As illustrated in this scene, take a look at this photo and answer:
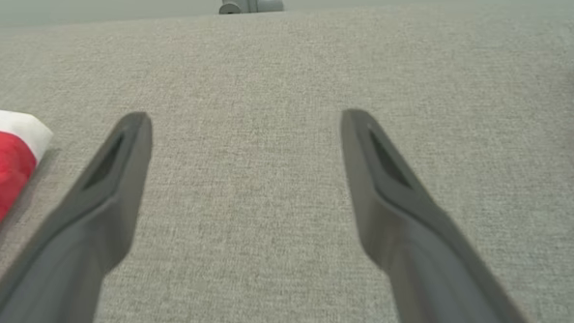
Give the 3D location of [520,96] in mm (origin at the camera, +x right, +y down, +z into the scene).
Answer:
(131, -38, 283)

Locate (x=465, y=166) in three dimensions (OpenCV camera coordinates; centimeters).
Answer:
(8.6, 0.2, 24.7)

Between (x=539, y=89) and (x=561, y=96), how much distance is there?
0.037 ft

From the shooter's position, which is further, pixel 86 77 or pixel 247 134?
pixel 86 77

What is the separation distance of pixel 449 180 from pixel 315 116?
7.8 cm

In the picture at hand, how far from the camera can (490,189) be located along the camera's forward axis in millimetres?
236

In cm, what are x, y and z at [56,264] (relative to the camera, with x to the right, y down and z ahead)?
(-3.5, 1.6, 7.2)

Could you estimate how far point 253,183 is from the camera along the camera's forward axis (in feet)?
0.80

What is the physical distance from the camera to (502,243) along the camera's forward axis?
216 millimetres

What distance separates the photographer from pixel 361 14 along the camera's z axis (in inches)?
14.71

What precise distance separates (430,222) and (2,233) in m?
0.23

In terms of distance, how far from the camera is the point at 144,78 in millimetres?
321

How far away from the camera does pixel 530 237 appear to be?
218mm

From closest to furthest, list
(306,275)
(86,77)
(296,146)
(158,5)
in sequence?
(306,275) < (296,146) < (86,77) < (158,5)

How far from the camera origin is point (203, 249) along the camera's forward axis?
0.723 feet

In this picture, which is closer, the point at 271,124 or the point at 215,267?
the point at 215,267

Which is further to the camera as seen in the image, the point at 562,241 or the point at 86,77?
the point at 86,77

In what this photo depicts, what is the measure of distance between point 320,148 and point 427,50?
120 mm

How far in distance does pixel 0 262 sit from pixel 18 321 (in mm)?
190

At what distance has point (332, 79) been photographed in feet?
1.00

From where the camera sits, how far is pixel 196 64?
33.0 cm

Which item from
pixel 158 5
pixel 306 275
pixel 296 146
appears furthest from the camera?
pixel 158 5

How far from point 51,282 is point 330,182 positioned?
182mm
